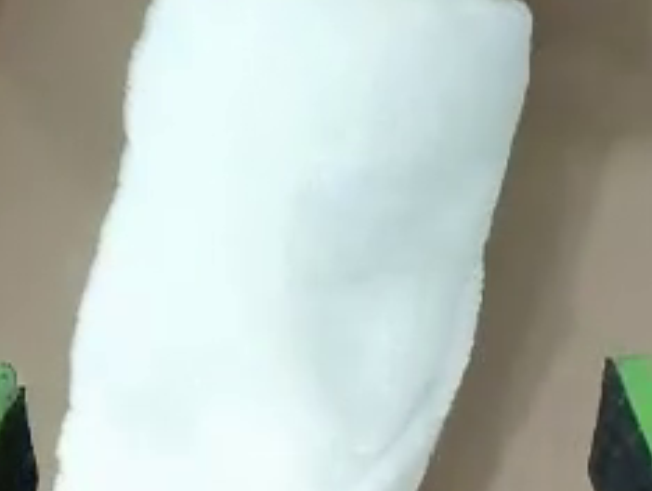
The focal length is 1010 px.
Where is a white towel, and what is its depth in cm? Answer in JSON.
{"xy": [324, 93], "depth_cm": 18.3}
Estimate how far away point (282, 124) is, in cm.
18.4
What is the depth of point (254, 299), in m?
0.19
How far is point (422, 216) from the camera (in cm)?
19.2
